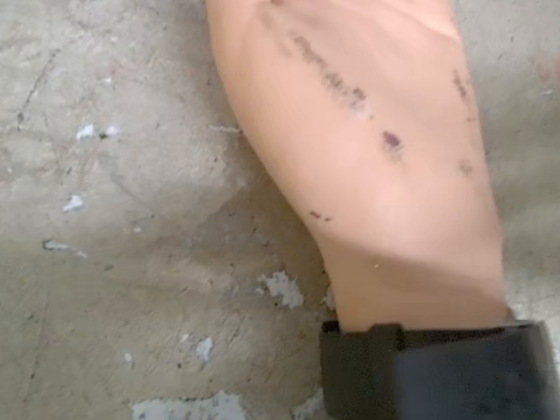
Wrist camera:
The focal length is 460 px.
Q1. How far is the spot at pixel [10, 164] from where the picture was taken? [centimetres] Number only.
A1. 13.5

Q2. How far is the spot at pixel [268, 10] from where the picture was taken? [centimetres] Number only.
A2. 11.9

Q3. How far is the spot at pixel [509, 86] from where the picture was taken? [centimetres] Number only.
A3. 19.0

Q4. How far is the spot at pixel [490, 304] from where the picture was taken? [centimetres] Number only.
A4. 11.5

Q5. How far is the spot at pixel [126, 389] from where the picture was taken? [centimetres] Number only.
A5. 13.2

